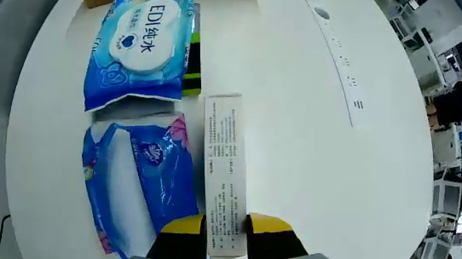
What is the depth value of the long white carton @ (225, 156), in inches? 4.8 inches
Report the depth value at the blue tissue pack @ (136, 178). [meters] 0.109 meters
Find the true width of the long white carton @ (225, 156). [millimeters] 28 millimeters
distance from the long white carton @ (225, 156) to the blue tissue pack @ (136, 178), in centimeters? 6.4 centimeters
